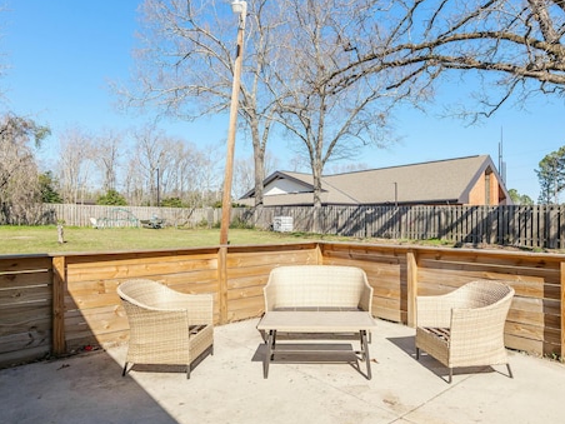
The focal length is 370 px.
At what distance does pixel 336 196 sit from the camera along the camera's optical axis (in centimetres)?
2438

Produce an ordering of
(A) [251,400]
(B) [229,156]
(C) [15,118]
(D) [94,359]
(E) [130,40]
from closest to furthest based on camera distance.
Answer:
(A) [251,400]
(D) [94,359]
(B) [229,156]
(E) [130,40]
(C) [15,118]

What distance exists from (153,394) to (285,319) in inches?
48.2

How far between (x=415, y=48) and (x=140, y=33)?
14.6 meters

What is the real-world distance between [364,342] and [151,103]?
57.1 feet

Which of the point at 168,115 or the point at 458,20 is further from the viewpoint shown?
the point at 168,115

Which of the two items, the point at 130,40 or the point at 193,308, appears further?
the point at 130,40

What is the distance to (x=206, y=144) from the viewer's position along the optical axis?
38.1 metres

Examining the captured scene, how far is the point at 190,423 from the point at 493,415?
7.05 ft

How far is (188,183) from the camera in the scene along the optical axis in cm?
3983

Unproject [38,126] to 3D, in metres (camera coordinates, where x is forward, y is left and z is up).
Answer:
(23.92, 14.47, 5.07)

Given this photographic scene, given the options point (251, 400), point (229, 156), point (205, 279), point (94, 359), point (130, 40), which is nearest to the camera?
point (251, 400)

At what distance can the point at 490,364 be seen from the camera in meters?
3.09

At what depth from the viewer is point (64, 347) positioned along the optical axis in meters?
4.02

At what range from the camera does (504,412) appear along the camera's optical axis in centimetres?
259

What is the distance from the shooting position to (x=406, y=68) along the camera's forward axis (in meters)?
7.69

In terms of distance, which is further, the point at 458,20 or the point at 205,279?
the point at 458,20

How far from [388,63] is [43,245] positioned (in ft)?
34.4

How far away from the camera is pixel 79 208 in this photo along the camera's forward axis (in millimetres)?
24358

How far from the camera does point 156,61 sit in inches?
708

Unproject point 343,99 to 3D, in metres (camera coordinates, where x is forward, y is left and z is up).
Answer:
(15.30, -2.54, 4.64)

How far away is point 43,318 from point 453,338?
3.92m

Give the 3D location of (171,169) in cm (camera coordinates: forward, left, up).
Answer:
(3981, 1121, 436)
